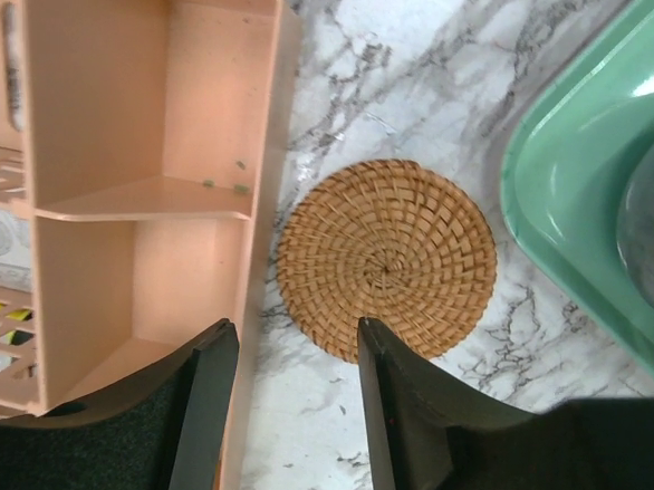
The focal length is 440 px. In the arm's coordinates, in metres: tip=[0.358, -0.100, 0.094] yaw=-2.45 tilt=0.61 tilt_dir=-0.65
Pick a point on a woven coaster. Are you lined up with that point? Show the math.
Woven coaster: at (386, 242)
Going straight down, the gripper lands at: (325, 269)
Gap right in the image ≈ 0.030 m
Gap up in the image ≈ 0.014 m
Image right, in the arm's axes = (cos(yaw), sin(yaw)) = (cos(-2.45), sin(-2.45)) = (-0.770, -0.638)
Image up, in the arm's axes = (-sin(yaw), cos(yaw)) = (0.638, -0.770)
Move = gap right * image right + gap up * image up = 0.030 * (-0.770, -0.638) + 0.014 * (0.638, -0.770) = (-0.014, -0.030) m
Goal = tip + move = (0.358, -0.100) + (-0.014, -0.030) = (0.344, -0.130) m
Distance to move = sqrt((-0.014)^2 + (-0.030)^2) = 0.033 m
Lined up (within 0.02 m)? 0.033 >= 0.02, so no
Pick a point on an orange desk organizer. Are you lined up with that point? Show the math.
Orange desk organizer: at (141, 166)
Going straight down, the gripper lands at: (325, 269)
Gap right in the image ≈ -0.082 m
Gap up in the image ≈ 0.051 m
Image right, in the arm's axes = (cos(yaw), sin(yaw)) = (cos(-2.45), sin(-2.45)) = (-0.770, -0.638)
Image up, in the arm's axes = (-sin(yaw), cos(yaw)) = (0.638, -0.770)
Move = gap right * image right + gap up * image up = -0.082 * (-0.770, -0.638) + 0.051 * (0.638, -0.770) = (0.096, 0.013) m
Goal = tip + move = (0.358, -0.100) + (0.096, 0.013) = (0.454, -0.087) m
Distance to move = sqrt(0.096^2 + 0.013^2) = 0.097 m
Lined up (within 0.02 m)? 0.097 >= 0.02, so no
